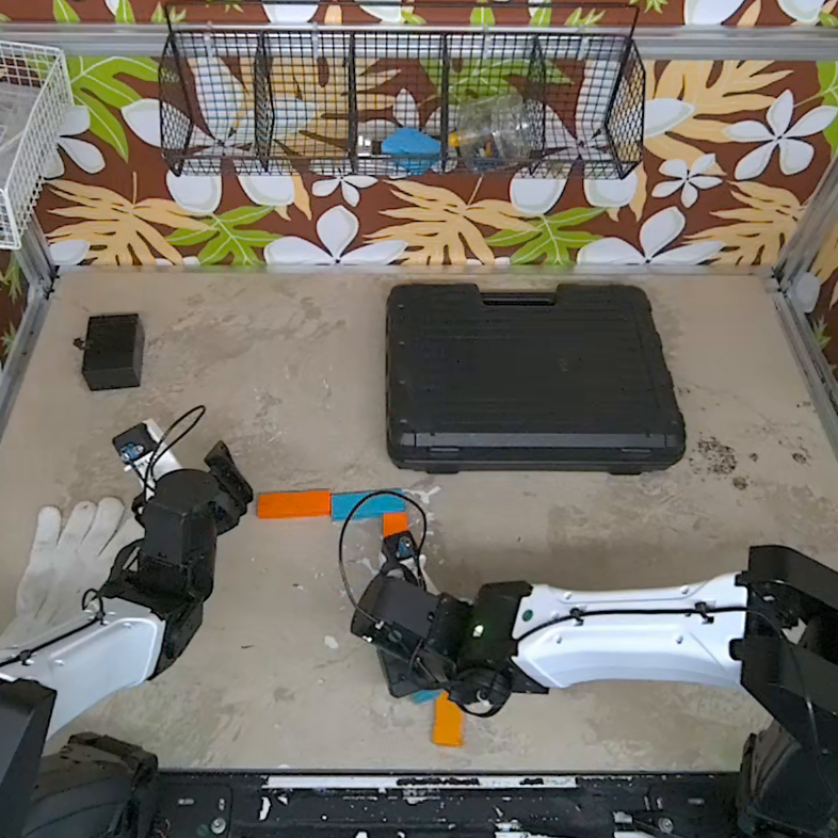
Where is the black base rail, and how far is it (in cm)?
(688, 825), 75.3 cm
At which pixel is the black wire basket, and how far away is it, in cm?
(263, 87), 97.8 cm
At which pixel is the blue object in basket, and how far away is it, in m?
(413, 149), 0.964 m
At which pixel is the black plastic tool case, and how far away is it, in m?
(573, 376), 1.008 m
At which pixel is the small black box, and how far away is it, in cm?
(112, 345), 108.7 cm
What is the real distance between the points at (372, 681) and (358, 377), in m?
0.407
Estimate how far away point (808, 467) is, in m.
1.016
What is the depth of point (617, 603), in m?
0.547
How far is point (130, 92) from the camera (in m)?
1.030
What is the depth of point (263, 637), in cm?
87.8
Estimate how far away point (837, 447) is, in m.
1.068
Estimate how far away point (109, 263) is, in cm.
127.3
